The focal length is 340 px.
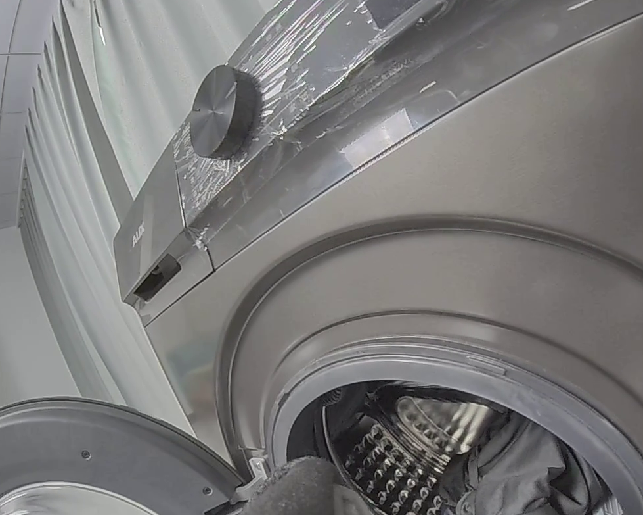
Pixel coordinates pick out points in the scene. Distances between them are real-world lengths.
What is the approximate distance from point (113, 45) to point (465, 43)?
5.633 ft

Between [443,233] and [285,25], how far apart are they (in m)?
0.148

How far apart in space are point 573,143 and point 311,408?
25.0 centimetres

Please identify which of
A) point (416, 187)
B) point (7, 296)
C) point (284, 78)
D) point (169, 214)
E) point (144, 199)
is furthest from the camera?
point (7, 296)

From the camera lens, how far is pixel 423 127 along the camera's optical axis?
146 millimetres

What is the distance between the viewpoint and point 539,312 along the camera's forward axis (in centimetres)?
14.0

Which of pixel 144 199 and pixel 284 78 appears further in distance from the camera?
pixel 144 199

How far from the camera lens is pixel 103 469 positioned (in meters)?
0.260

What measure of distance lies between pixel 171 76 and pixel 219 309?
3.699 feet

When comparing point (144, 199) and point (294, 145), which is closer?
point (294, 145)

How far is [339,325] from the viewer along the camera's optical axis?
21.9 centimetres

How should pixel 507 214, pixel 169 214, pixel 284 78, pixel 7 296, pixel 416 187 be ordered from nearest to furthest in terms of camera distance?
1. pixel 507 214
2. pixel 416 187
3. pixel 284 78
4. pixel 169 214
5. pixel 7 296

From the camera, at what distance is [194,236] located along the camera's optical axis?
0.852ft

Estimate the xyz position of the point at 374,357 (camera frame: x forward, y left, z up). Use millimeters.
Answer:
(195, -31, -59)

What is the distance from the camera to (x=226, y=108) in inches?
7.64

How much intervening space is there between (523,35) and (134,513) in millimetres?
459

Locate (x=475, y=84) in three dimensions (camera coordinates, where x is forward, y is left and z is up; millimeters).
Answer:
(129, -63, 73)

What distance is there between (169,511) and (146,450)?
7.0 cm

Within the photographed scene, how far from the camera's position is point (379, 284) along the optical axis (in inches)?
7.48

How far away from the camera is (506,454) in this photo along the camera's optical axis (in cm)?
33.7

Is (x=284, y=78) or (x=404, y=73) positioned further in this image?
(x=284, y=78)

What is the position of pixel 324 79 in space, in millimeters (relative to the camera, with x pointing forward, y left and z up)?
(162, -2, 88)

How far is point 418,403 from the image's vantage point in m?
0.531
